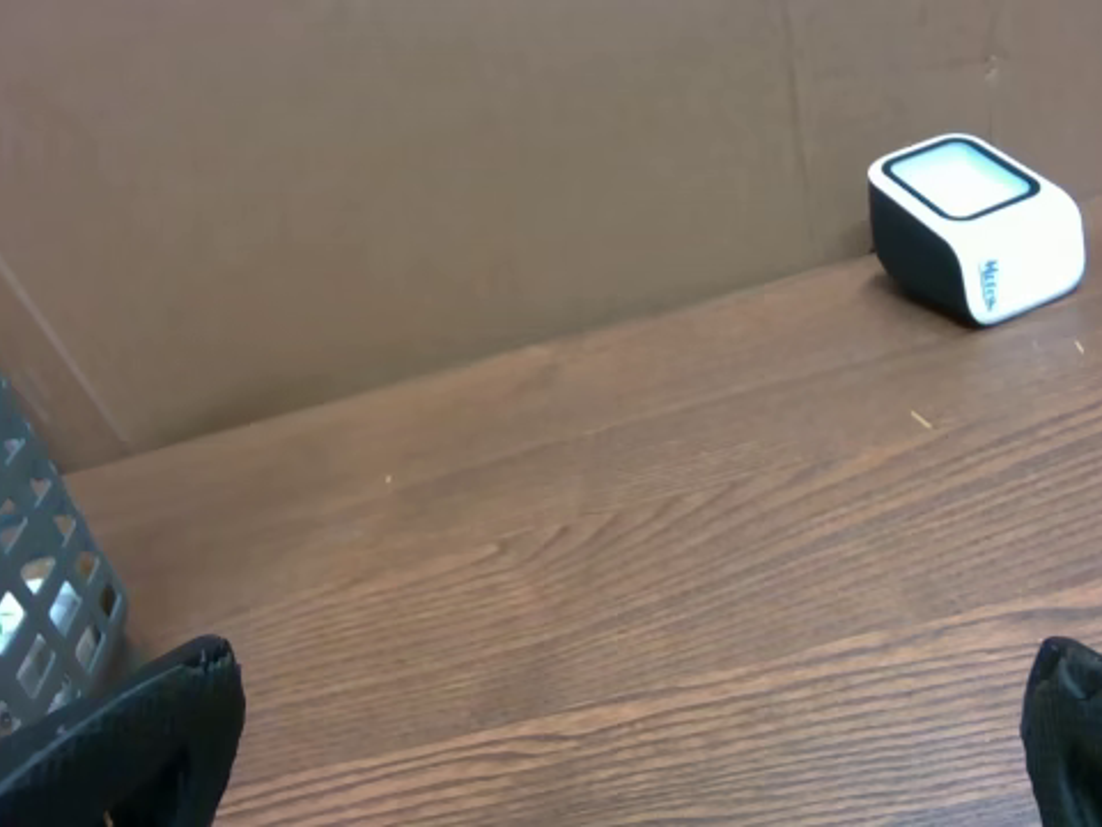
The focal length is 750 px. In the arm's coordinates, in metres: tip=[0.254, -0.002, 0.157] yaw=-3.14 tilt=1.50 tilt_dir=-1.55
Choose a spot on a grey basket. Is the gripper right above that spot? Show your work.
Grey basket: at (3, 589)
Where the gripper would land: below the image
Error right in the image ≈ -0.269 m
Error up in the image ≈ 0.151 m
Image right, in the arm's axes = (cos(yaw), sin(yaw)) = (cos(-3.14), sin(-3.14)) = (-1.000, -0.002)
Image up, in the arm's axes = (-sin(yaw), cos(yaw)) = (0.002, -1.000)
Move = error right × image right + error up × image up = -0.269 × (-1.000, -0.002) + 0.151 × (0.002, -1.000) = (0.269, -0.150) m
Target = tip + move = (0.254, -0.002) + (0.269, -0.150) = (0.523, -0.152) m
Length of the move = √(0.269² + (-0.150)²) = 0.308 m
Lined up (within 0.02 m)? 0.308 ≥ 0.02, so no
